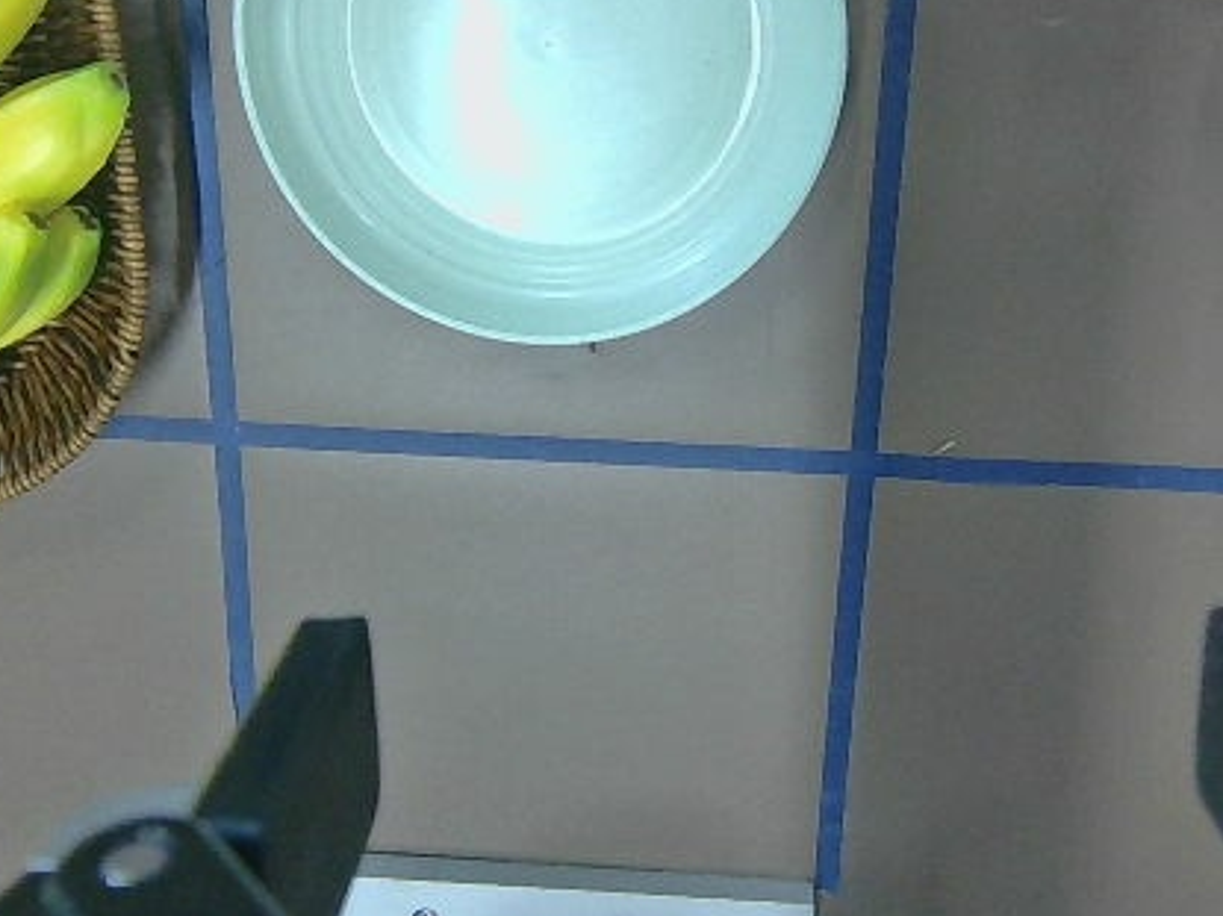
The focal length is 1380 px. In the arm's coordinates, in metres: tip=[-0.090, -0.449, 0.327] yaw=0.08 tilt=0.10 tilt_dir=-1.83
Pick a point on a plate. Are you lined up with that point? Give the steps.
Plate: at (540, 16)
Going straight down, the gripper lands at: (771, 146)
Gap right in the image ≈ -0.076 m
Gap up in the image ≈ 0.043 m
Image right, in the arm's axes = (cos(yaw), sin(yaw)) = (cos(0.08), sin(0.08)) = (0.997, 0.080)
Image up, in the arm's axes = (-sin(yaw), cos(yaw)) = (-0.080, 0.997)
Move = gap right × image right + gap up × image up = -0.076 × (0.997, 0.080) + 0.043 × (-0.080, 0.997) = (-0.079, 0.037) m
Goal = tip + move = (-0.090, -0.449) + (-0.079, 0.037) = (-0.169, -0.412) m
Length of the move = √((-0.079)² + 0.037²) = 0.087 m
Lined up (within 0.02 m)? 0.087 ≥ 0.02, so no
